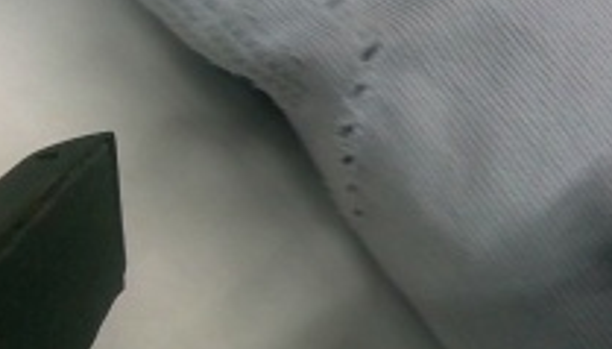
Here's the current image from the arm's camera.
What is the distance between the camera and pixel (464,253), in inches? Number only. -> 4.9
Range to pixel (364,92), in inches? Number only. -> 5.2
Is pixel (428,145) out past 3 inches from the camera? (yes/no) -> yes
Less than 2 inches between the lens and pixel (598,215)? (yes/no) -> no
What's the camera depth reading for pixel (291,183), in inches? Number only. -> 6.1
